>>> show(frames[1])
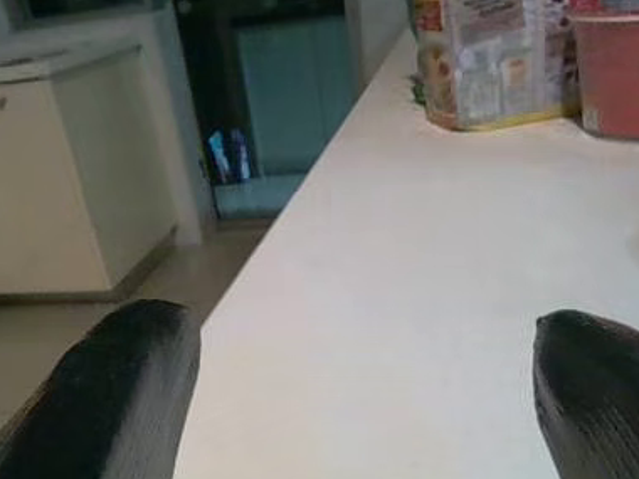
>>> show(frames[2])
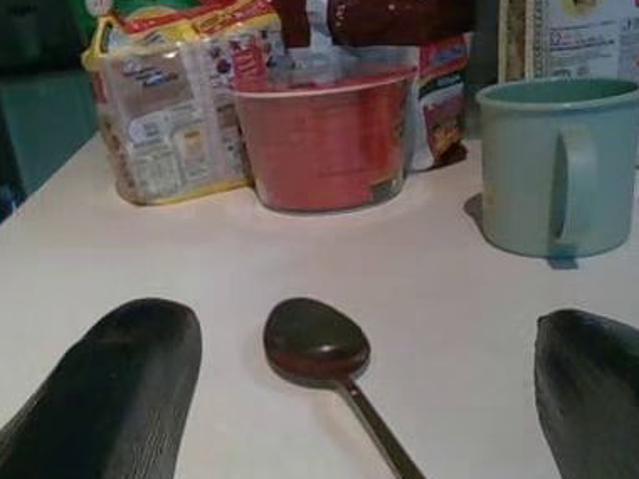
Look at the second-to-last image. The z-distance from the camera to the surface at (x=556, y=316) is 3.9 in.
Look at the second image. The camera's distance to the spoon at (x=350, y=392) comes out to 10.1 in.
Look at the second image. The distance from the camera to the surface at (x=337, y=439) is 9.2 in.
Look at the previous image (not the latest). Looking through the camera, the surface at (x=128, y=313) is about 3.6 in away.
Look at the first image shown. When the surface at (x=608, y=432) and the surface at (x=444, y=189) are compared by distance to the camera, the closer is the surface at (x=608, y=432).
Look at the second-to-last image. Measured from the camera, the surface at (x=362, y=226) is 15.9 in away.
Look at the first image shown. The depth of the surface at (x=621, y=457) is 2.9 in.
